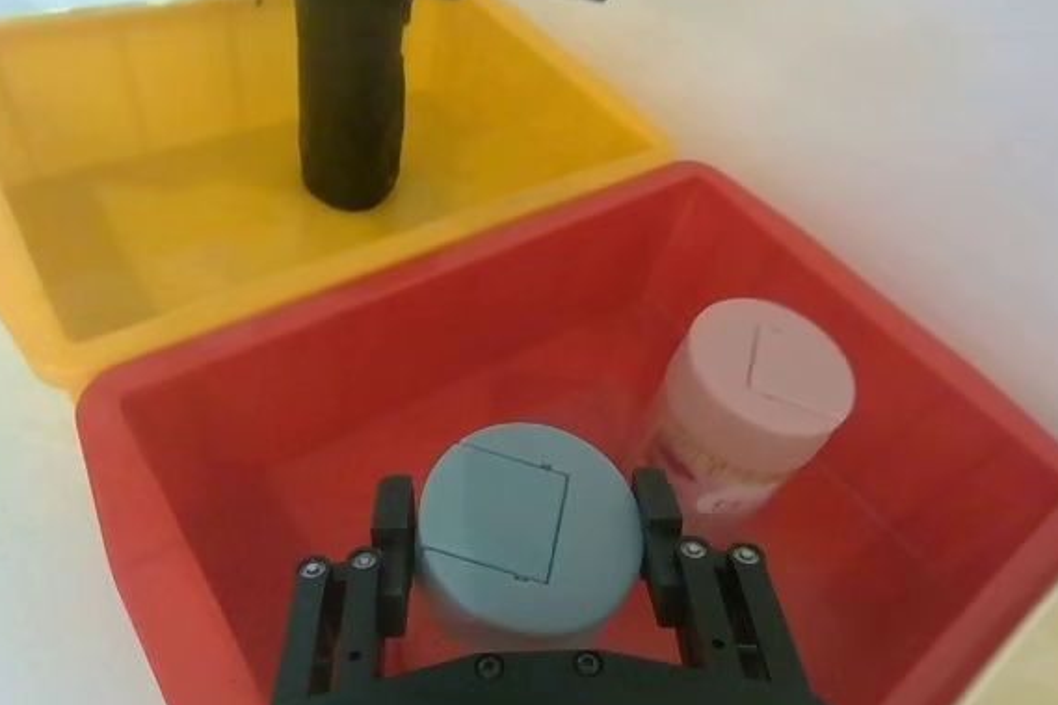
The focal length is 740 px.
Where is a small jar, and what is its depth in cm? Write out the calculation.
Position in the image: (759, 389)
Edge pixels: (675, 355), (802, 463)
Apparent span = sqrt((802 - 675)**2 + (463 - 355)**2) = 167 px
Actual span ~ 4.6 cm
Depth = focal length * actual span / apparent span = 740 * 4.6 / 167 = 20.4 cm
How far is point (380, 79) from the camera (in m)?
0.29
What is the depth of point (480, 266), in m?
0.24
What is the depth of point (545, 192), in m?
0.27
